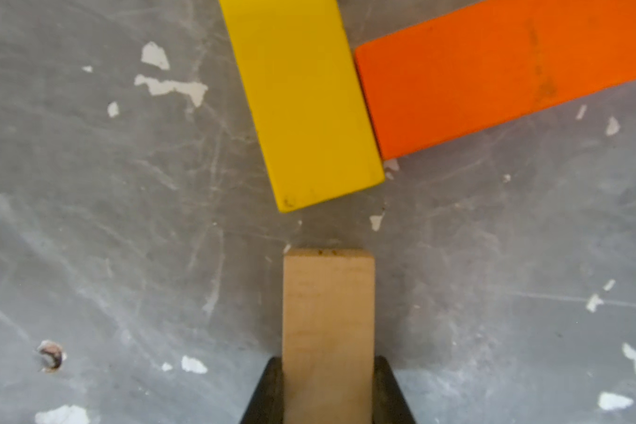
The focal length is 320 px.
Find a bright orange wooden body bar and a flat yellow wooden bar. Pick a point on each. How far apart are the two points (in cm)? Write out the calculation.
Bright orange wooden body bar: at (545, 46), depth: about 7.8 cm
Flat yellow wooden bar: at (295, 67), depth: about 8.3 cm
Offset across the image: about 6.2 cm
Depth offset = 8.3 - 7.8 = 0.5 cm
Straight-line distance = sqrt(offset across the image^2 + depth offset^2) = sqrt(6.2^2 + 0.5^2) = 6.2 cm
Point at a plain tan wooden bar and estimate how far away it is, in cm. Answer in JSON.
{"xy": [328, 311], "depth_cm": 8.2}
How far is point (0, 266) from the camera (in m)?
0.11
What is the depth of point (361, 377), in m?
0.08
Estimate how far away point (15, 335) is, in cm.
10.9
